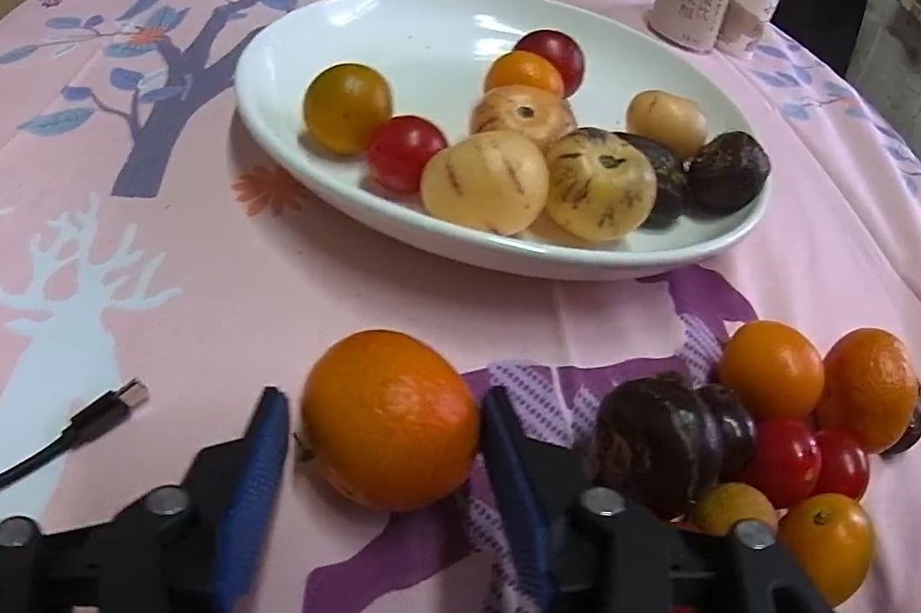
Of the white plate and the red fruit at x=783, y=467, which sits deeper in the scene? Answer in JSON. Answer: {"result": "white plate"}
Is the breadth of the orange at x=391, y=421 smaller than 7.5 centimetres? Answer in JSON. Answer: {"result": true}
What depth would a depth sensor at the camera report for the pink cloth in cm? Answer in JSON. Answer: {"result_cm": 19.1}
